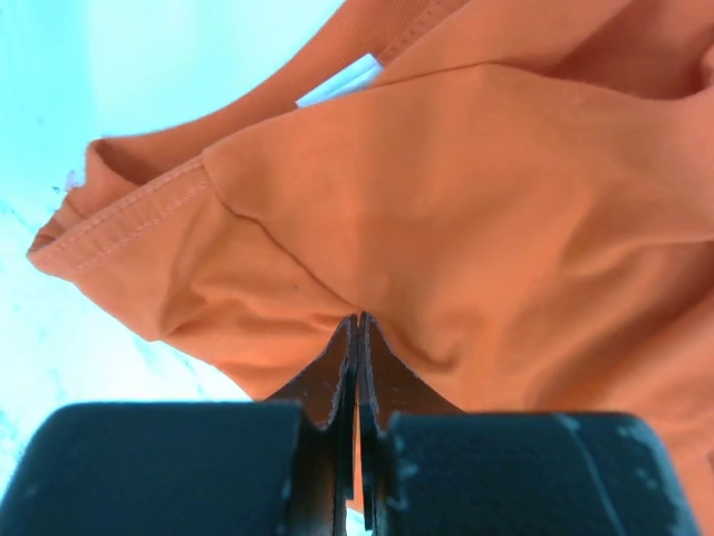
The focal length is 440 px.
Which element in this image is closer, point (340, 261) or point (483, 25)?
point (483, 25)

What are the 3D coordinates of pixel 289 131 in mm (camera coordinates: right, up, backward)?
(-22, 42, -133)

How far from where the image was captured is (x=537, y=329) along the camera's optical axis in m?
0.150

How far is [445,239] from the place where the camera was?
0.142 metres

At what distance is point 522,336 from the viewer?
0.152 m

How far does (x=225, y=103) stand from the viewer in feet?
0.467

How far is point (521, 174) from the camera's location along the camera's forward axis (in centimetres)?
13.1

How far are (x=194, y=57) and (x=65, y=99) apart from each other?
0.050 metres

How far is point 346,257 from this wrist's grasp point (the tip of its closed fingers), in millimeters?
23

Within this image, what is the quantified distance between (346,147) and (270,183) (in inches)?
1.06

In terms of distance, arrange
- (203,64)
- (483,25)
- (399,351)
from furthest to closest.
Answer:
(399,351) > (203,64) > (483,25)

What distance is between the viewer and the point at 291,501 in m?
0.034

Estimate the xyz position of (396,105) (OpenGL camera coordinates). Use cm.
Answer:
(1.0, 4.9, -12.9)

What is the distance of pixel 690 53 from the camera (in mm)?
120

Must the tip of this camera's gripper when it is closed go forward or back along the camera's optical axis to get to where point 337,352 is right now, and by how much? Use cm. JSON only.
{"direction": "back", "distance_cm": 4.2}

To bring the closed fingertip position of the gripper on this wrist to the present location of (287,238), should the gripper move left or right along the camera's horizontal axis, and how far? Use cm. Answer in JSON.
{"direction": "left", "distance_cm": 2.4}

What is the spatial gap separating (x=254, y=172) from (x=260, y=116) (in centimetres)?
1.9

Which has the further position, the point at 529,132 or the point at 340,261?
the point at 340,261

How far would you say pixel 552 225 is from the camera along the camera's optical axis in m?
0.136

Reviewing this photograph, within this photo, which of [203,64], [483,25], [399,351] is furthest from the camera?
[399,351]

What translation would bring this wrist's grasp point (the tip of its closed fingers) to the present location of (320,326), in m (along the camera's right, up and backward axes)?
(-0.014, -0.002, -0.011)

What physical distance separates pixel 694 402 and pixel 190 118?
20.1cm

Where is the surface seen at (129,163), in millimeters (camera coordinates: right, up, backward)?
(-81, 37, -150)

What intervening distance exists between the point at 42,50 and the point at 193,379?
13.2cm

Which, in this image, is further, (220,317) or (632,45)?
(220,317)

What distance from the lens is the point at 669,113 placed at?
11.8 centimetres

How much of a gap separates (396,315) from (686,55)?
0.373 ft
